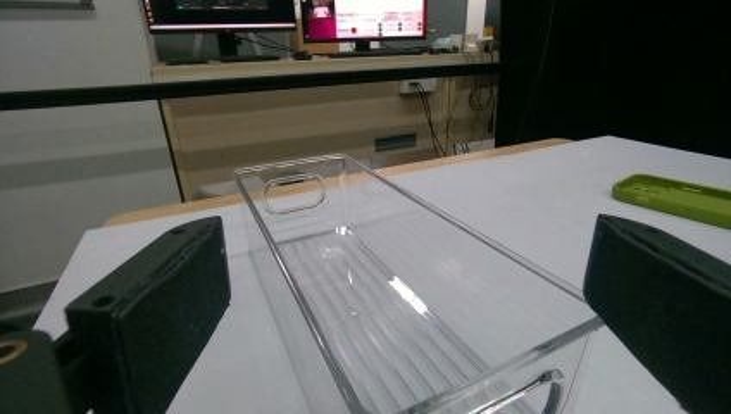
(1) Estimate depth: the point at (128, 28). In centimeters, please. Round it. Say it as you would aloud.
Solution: One hundred twelve centimetres.
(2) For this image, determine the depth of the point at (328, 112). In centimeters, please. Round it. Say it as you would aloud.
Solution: One hundred fifty-one centimetres.
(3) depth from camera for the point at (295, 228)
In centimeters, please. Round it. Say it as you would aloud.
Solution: Thirty-five centimetres.
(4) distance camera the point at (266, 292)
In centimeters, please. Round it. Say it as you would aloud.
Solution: Twenty-six centimetres.
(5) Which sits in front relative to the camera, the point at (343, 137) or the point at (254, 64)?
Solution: The point at (254, 64).
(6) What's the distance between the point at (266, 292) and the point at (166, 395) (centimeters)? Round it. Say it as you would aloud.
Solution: Twenty centimetres.
